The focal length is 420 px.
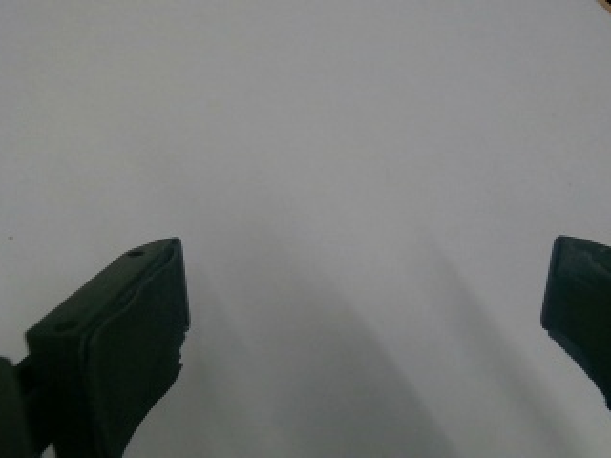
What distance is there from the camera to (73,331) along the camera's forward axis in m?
0.058

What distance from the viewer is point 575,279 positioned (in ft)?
0.263

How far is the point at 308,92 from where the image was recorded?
0.170 meters

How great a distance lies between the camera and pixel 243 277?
0.398 feet

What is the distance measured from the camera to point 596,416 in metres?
0.131

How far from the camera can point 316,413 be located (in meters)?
0.108

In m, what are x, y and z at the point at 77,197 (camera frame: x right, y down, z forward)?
(-0.064, -0.009, 0.120)

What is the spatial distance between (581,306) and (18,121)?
0.155 metres

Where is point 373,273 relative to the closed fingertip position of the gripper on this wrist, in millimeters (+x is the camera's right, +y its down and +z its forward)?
(7, 8, 23)

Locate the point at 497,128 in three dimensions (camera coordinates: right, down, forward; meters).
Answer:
(0.094, -0.049, 0.197)

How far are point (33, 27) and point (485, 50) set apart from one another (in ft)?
0.717

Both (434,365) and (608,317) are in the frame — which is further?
(434,365)

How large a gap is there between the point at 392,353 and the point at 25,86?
0.140 m

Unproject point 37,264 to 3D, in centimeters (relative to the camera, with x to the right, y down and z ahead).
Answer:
(-6.7, 0.9, 10.8)

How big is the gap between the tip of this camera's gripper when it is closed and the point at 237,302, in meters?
0.037

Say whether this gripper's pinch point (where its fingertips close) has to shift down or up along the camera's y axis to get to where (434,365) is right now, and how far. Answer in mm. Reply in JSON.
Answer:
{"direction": "down", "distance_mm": 35}

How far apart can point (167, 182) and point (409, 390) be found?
0.314ft

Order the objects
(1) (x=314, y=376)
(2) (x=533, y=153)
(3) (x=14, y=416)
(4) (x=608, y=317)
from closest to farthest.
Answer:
(3) (x=14, y=416) < (4) (x=608, y=317) < (1) (x=314, y=376) < (2) (x=533, y=153)

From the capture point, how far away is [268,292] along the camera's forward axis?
12.1 cm

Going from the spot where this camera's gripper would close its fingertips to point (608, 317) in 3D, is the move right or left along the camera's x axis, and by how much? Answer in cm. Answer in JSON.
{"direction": "right", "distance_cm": 4.0}

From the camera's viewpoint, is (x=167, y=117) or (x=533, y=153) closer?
(x=167, y=117)

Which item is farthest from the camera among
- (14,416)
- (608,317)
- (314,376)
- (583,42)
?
(583,42)

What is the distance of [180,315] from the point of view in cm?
8.9

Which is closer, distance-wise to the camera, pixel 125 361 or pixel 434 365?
pixel 125 361

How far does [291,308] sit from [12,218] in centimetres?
7.7

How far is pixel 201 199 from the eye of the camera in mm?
131
